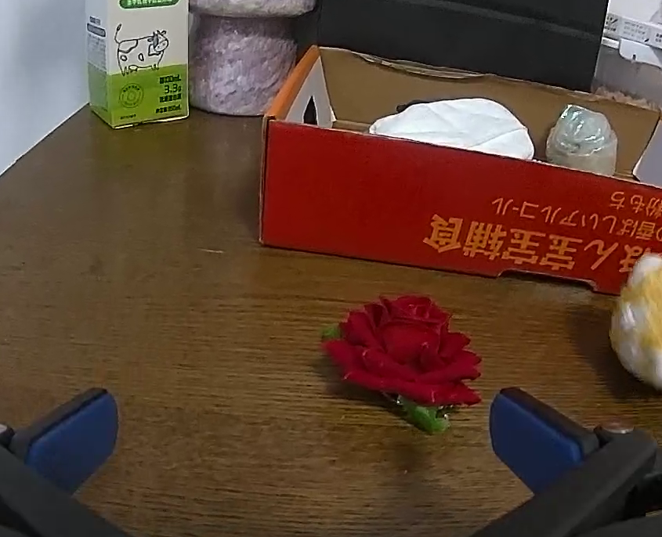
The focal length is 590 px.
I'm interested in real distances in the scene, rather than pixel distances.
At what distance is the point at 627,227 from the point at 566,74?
0.823 ft

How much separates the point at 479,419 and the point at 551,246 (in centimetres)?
11.9

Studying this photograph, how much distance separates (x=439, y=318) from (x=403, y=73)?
312 millimetres

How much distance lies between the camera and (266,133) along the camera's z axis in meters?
0.278

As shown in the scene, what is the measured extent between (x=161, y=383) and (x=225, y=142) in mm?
270

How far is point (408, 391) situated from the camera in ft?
0.653

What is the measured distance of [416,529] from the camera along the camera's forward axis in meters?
0.174

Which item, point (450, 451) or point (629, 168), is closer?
point (450, 451)

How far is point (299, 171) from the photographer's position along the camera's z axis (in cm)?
28.6

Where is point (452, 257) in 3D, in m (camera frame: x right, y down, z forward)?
(0.064, -0.005, 0.305)

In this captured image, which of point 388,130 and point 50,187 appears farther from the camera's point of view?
point 50,187

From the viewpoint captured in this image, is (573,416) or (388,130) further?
(388,130)

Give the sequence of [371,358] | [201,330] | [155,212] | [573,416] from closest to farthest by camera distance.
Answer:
[371,358]
[573,416]
[201,330]
[155,212]

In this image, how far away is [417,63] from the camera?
47.0 cm

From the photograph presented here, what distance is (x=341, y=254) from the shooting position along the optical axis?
1.026 ft

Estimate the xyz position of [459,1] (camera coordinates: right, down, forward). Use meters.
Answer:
(0.112, -0.228, 0.455)

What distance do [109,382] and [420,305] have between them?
12.4cm

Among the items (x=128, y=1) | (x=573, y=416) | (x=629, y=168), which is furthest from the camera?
(x=629, y=168)

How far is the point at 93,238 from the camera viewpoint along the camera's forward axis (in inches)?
11.95

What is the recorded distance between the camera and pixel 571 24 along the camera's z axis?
0.454m

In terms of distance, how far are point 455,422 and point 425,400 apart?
0.083 ft

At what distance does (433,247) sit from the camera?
0.994ft

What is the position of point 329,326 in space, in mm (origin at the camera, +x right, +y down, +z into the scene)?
(-1, 26, 263)
